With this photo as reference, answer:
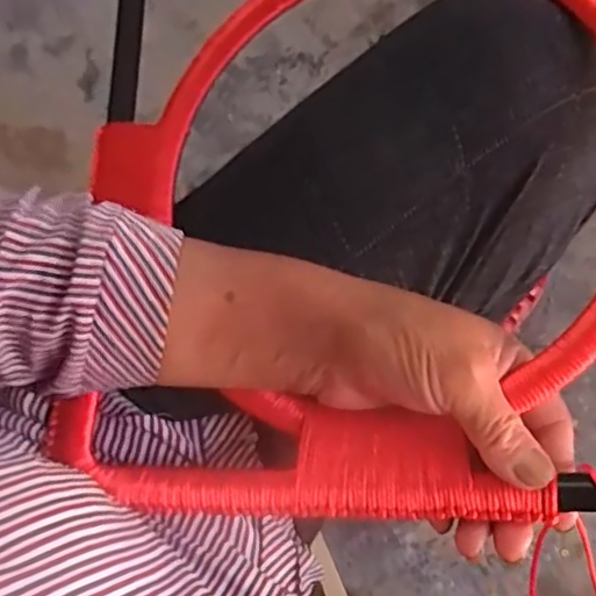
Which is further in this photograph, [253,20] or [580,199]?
[253,20]

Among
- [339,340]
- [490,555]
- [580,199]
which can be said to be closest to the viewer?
[339,340]

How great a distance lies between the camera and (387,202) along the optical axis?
33.5cm

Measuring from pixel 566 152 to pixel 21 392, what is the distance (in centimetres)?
29.7

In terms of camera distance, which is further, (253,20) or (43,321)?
(253,20)

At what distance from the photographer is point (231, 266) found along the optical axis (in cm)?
31.1

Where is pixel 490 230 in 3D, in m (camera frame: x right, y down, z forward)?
(0.101, -0.035, 0.349)

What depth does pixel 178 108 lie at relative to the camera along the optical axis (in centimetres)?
40.0

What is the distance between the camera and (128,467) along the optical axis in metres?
0.34

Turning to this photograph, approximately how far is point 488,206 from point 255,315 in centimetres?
13.3

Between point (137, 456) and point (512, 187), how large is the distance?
0.23 meters

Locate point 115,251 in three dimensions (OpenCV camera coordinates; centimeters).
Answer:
(-7.6, -1.8, 31.1)

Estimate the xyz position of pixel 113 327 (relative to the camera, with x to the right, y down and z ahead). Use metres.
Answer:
(-0.077, 0.014, 0.308)

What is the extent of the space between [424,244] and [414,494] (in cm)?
12.7

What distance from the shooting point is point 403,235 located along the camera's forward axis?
0.34 meters

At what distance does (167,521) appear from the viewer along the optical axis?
1.076 feet

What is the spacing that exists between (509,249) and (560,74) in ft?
0.29

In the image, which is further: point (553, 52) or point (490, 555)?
point (490, 555)

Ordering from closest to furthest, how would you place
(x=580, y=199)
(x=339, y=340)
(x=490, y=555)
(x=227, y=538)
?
(x=339, y=340), (x=227, y=538), (x=580, y=199), (x=490, y=555)

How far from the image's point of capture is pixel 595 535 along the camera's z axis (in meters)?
0.65

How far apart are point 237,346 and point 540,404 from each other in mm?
138

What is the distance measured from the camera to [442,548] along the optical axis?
0.68 meters

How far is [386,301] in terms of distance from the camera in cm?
29.1
